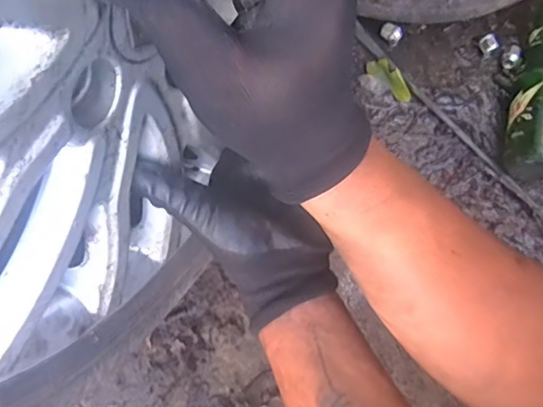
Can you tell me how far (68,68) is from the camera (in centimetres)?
21.3

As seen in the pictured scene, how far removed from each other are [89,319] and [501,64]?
58.5 cm

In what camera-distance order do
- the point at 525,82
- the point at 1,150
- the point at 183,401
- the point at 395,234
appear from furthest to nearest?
the point at 525,82 → the point at 183,401 → the point at 395,234 → the point at 1,150

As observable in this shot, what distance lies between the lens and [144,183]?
0.305m

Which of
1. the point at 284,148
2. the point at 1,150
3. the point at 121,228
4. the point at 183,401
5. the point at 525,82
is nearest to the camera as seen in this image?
the point at 1,150

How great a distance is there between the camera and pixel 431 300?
0.270 m

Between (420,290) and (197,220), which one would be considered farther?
(197,220)

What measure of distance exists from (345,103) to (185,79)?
6.8 centimetres

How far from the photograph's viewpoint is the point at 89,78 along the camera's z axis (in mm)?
261

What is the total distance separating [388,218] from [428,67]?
1.599ft

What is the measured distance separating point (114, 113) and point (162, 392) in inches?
15.95

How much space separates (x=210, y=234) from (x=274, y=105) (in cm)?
13.0

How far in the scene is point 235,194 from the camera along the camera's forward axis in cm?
32.4

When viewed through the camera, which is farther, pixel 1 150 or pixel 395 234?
pixel 395 234

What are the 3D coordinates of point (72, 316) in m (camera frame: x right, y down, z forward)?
(-0.123, 0.070, 0.325)

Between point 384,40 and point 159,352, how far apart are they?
1.567 ft

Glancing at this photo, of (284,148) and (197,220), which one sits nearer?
(284,148)

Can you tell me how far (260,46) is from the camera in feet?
0.664

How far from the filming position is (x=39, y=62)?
0.648ft

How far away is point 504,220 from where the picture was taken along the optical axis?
62.0 cm

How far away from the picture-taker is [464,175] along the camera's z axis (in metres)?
0.637

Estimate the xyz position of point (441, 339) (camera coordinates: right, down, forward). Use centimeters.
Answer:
(8.9, 7.1, 27.6)

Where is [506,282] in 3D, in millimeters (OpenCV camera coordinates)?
(121, 41, 274)
